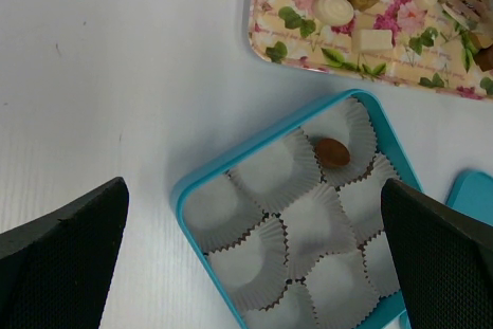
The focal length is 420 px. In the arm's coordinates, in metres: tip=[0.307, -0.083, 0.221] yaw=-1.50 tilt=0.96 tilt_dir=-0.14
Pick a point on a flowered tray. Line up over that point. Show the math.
Flowered tray: pixel (430, 57)
Going straight down, the gripper lands at: (190, 175)
Offset right in the picture ≈ 0.238 m
Offset up in the picture ≈ 0.113 m
Picture right, in the arm's axes = (cos(yaw), sin(yaw)) = (cos(-1.50), sin(-1.50)) = (0.071, -0.997)
Picture up, in the arm's axes = (-sin(yaw), cos(yaw)) = (0.997, 0.071)
Move = offset right × picture right + offset up × picture up = 0.238 × (0.071, -0.997) + 0.113 × (0.997, 0.071) = (0.130, -0.229) m
New position = tip + move = (0.307, -0.083) + (0.130, -0.229) = (0.437, -0.312) m
Distance to move = √(0.130² + (-0.229)²) = 0.263 m
Already lined up (within 0.02 m)? 0.263 ≥ 0.02, so no
